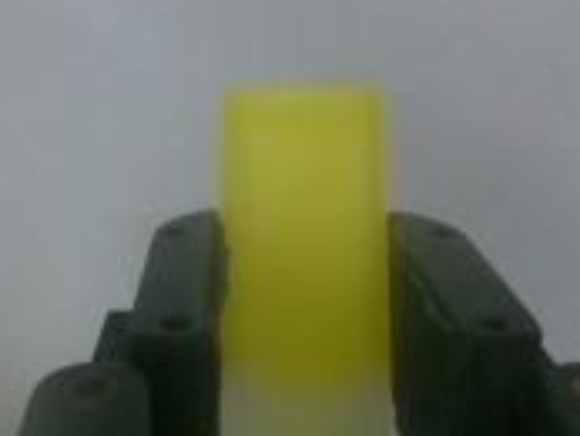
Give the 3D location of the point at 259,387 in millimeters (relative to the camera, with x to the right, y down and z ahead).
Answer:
(-4, 19, 82)

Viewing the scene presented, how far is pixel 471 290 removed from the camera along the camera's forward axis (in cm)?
8.1

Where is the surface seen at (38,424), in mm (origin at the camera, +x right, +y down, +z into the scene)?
(-22, 18, 62)

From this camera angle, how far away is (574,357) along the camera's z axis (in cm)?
15.2

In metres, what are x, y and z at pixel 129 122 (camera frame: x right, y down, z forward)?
(-0.037, -0.022, 0.163)

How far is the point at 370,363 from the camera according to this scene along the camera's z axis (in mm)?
85

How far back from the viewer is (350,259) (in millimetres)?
85

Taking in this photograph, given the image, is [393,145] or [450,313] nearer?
[450,313]

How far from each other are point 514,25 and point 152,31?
0.086m

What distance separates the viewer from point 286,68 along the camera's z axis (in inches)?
6.71

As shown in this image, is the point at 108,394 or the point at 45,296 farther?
the point at 45,296

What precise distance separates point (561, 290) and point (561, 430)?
0.097m

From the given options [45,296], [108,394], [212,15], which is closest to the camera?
[108,394]

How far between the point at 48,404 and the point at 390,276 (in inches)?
1.75

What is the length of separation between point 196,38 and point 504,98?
7.3cm

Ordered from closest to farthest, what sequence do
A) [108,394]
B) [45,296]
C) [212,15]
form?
[108,394], [45,296], [212,15]

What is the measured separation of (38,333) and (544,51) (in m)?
0.131

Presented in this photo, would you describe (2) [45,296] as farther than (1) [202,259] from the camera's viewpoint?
Yes

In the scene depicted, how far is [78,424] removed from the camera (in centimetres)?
6.2

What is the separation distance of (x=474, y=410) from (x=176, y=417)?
0.030 meters

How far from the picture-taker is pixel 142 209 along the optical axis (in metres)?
0.157

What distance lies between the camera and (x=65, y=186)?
15.8 centimetres

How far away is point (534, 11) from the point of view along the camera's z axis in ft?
0.590
